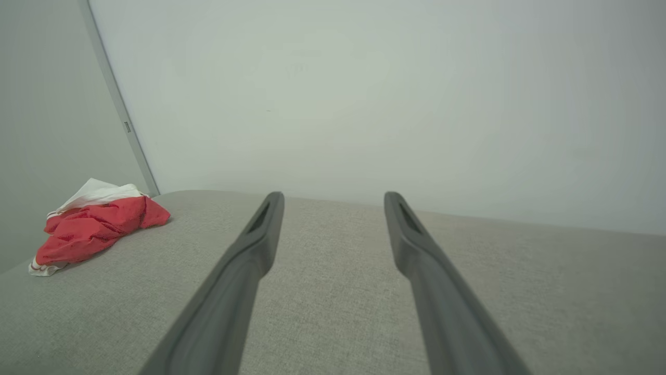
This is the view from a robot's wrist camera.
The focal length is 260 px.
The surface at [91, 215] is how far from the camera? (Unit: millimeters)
422
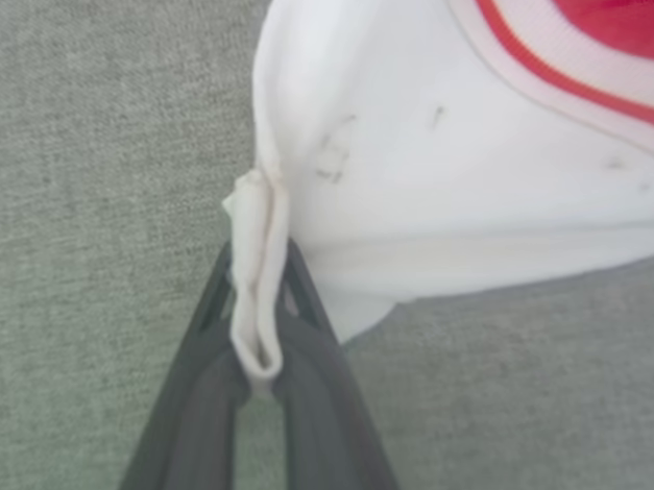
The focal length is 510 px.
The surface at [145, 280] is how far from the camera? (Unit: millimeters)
104
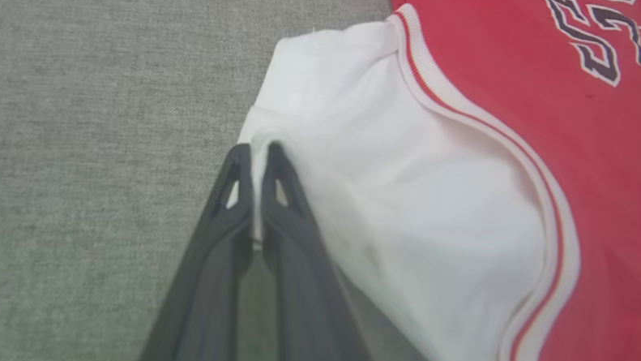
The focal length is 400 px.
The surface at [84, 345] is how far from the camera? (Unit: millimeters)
106
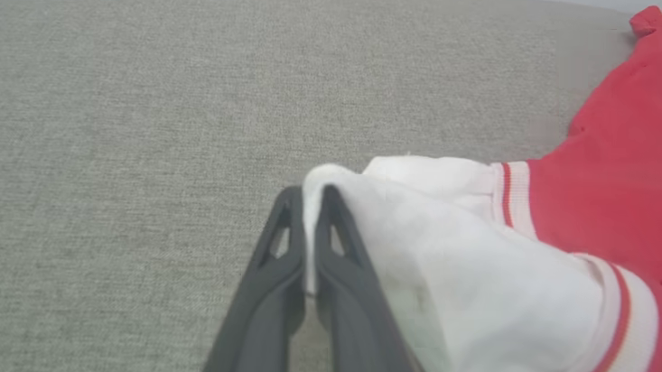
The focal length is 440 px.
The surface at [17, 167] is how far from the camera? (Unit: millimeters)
185
